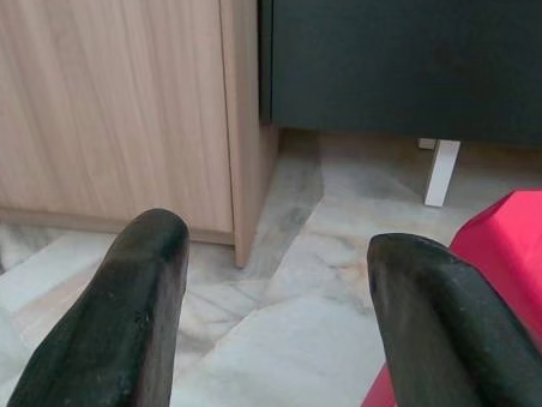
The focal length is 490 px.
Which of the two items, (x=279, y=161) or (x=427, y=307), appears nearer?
(x=427, y=307)

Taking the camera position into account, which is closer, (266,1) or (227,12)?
(227,12)

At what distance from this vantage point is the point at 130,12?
0.64 metres

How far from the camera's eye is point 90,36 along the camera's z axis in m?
0.67

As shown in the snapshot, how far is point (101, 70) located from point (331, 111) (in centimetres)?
38.9

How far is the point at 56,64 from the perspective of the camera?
703 mm

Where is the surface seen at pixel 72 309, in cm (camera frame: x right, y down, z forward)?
(-2.7, 1.5, 6.6)

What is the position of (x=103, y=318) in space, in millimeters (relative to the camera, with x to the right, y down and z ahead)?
(-22, 15, 63)

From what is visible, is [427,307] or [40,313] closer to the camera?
[427,307]

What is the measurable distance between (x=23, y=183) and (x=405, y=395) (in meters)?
0.92

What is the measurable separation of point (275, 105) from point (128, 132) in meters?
0.26

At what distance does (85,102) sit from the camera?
0.74 meters

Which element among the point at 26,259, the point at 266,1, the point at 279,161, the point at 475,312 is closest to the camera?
the point at 475,312

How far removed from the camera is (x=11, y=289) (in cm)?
85.7

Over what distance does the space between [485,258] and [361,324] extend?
0.49m

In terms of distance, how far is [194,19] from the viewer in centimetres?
63.0

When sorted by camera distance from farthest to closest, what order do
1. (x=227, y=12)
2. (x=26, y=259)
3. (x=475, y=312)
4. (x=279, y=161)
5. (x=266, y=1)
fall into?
(x=279, y=161), (x=26, y=259), (x=266, y=1), (x=227, y=12), (x=475, y=312)

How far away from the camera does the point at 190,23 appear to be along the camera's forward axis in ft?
2.08

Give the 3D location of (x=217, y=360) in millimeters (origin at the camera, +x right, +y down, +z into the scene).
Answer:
(-83, 246, 754)

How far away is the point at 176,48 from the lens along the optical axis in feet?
2.16

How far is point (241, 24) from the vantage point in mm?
682

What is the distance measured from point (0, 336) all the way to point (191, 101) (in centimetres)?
50.2
